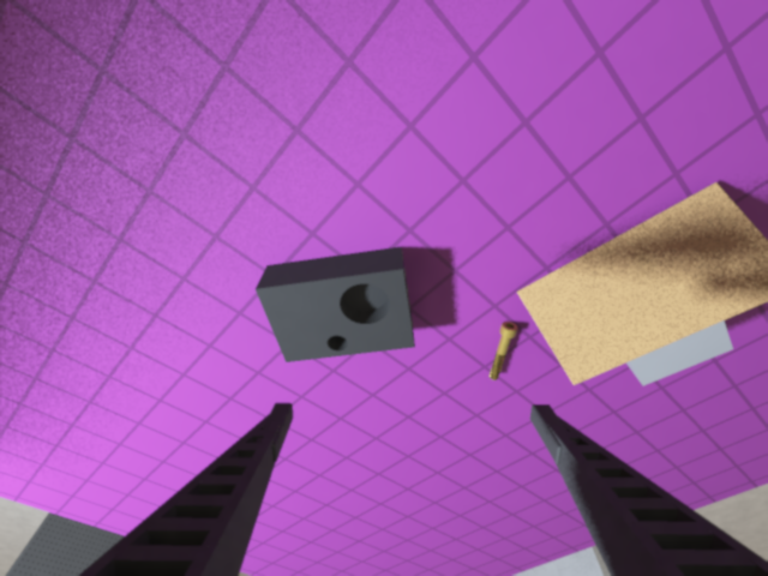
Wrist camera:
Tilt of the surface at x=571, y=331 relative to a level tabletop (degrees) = 47°
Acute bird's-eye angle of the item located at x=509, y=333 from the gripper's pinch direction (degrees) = 87°
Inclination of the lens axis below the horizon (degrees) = 56°
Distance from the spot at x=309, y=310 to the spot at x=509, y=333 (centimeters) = 15 cm
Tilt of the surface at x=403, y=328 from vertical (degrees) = 90°
